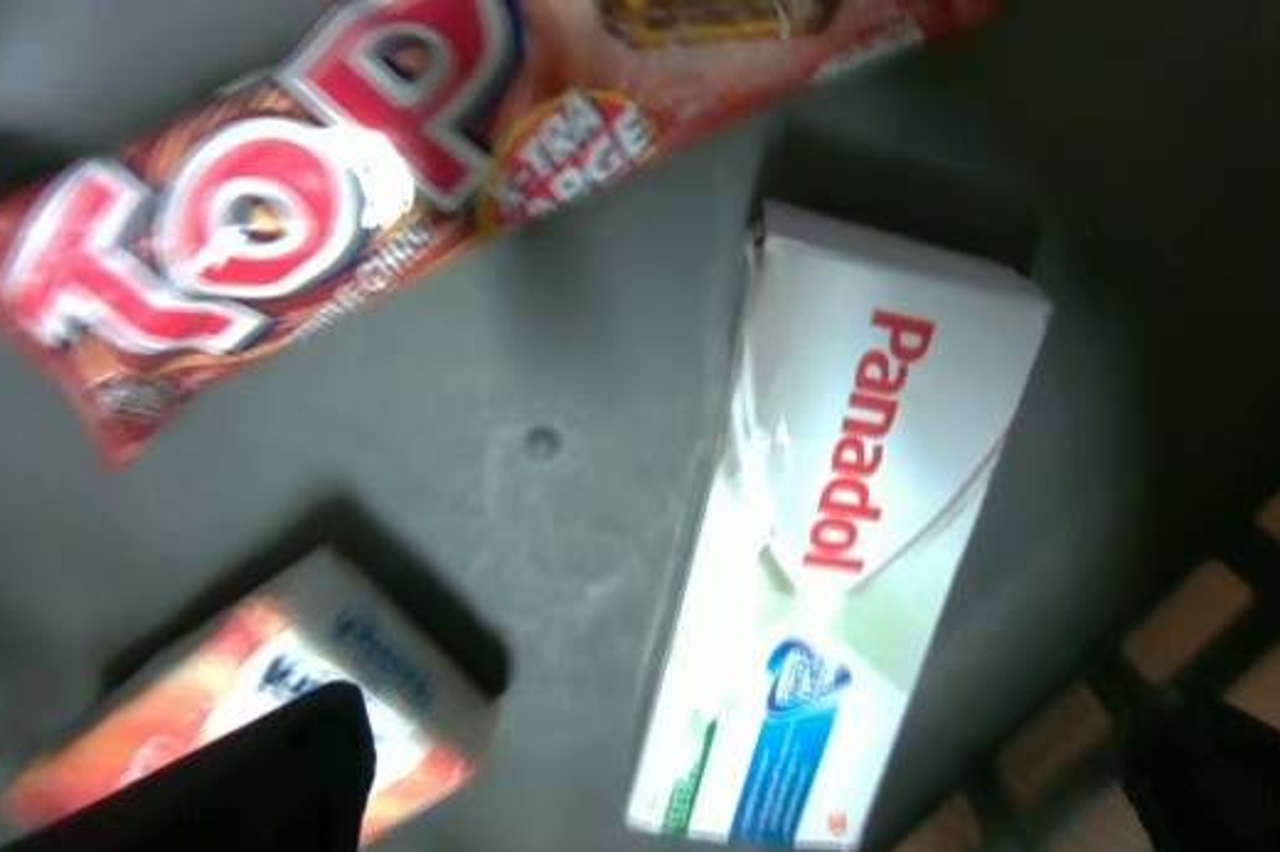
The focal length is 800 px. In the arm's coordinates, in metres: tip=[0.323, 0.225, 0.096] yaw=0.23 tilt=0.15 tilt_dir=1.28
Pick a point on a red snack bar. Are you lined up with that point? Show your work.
Red snack bar: pixel (451, 112)
Where the gripper would land: (729, 540)
Error right in the picture ≈ -0.041 m
Error up in the picture ≈ 0.070 m
Picture right, in the arm's axes = (cos(yaw), sin(yaw)) = (cos(0.23), sin(0.23)) = (0.974, 0.228)
Picture up, in the arm's axes = (-sin(yaw), cos(yaw)) = (-0.228, 0.974)
Move = error right × picture right + error up × picture up = -0.041 × (0.974, 0.228) + 0.070 × (-0.228, 0.974) = (-0.056, 0.059) m
New position = tip + move = (0.323, 0.225) + (-0.056, 0.059) = (0.267, 0.284) m
Length of the move = √((-0.056)² + 0.059²) = 0.081 m
Lined up (within 0.02 m)? 0.081 ≥ 0.02, so no
